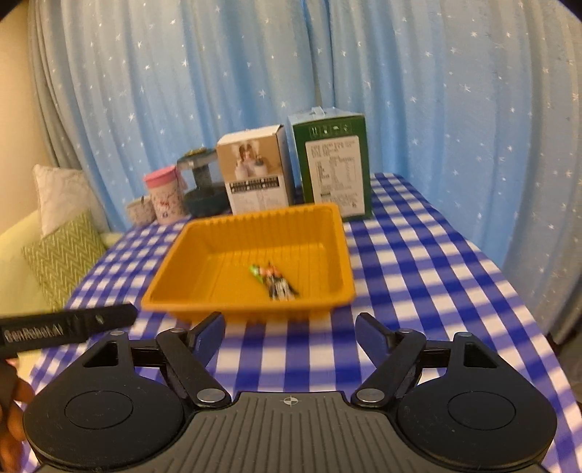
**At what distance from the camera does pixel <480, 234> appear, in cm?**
Maybe 76.2 cm.

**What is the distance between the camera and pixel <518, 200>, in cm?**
Depth: 67.3 cm.

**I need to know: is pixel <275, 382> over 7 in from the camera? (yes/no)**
Yes

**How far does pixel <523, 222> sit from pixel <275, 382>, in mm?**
About 967 mm apart.

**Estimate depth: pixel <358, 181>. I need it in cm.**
The camera is 47.3 cm from pixel <358, 181>.

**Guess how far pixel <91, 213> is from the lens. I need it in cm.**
Depth: 109.9 cm.

